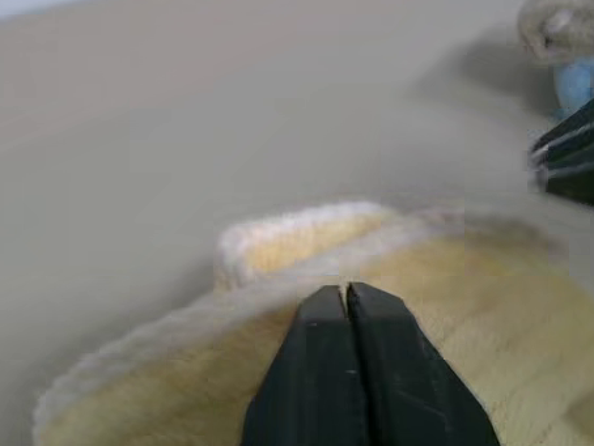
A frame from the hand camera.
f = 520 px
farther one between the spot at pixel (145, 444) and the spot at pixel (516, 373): The spot at pixel (516, 373)
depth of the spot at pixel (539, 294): 134mm
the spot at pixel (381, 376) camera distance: 65mm
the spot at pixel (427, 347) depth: 73mm
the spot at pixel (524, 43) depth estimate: 325mm
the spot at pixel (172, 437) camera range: 99mm
